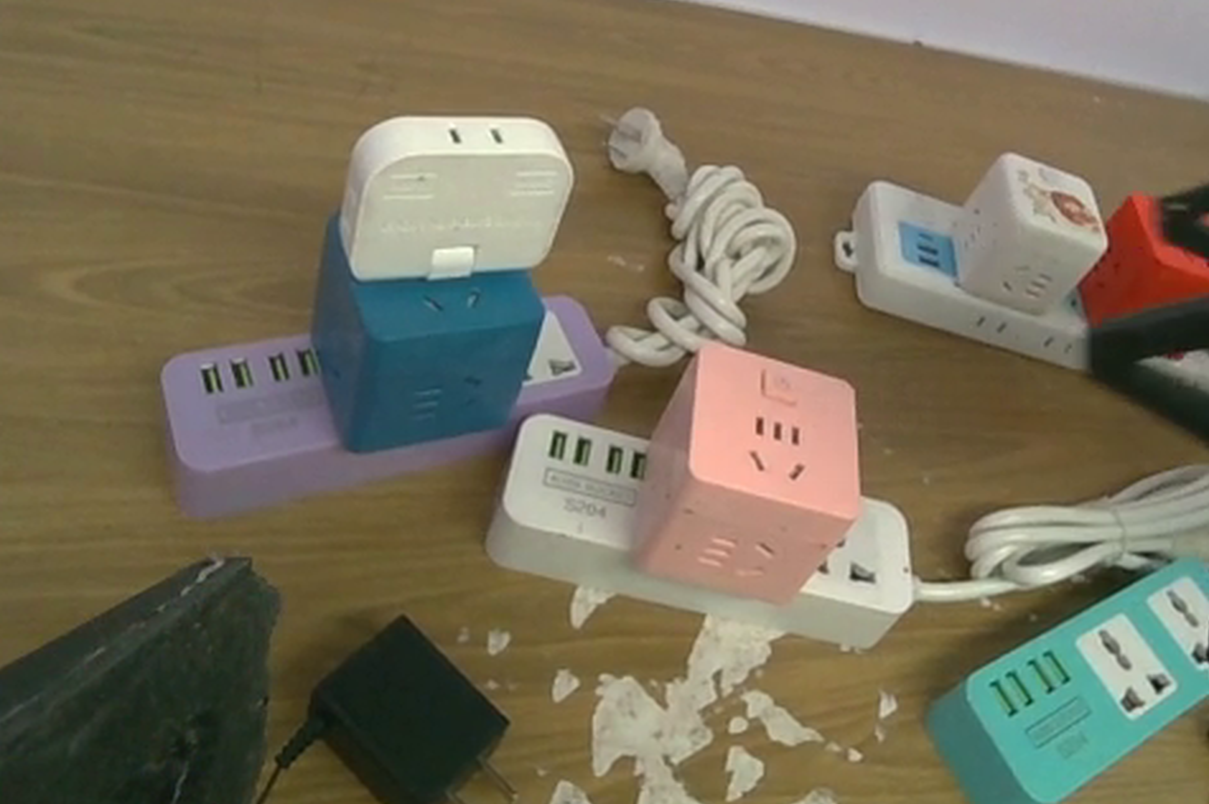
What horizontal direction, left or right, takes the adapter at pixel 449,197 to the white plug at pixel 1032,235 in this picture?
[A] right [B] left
[A]
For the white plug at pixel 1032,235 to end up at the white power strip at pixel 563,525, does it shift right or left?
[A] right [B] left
[B]
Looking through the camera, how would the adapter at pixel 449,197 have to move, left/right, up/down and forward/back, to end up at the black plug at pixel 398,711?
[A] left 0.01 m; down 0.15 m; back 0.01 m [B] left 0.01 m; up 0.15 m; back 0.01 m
[A]
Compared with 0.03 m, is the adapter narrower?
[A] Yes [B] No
[B]
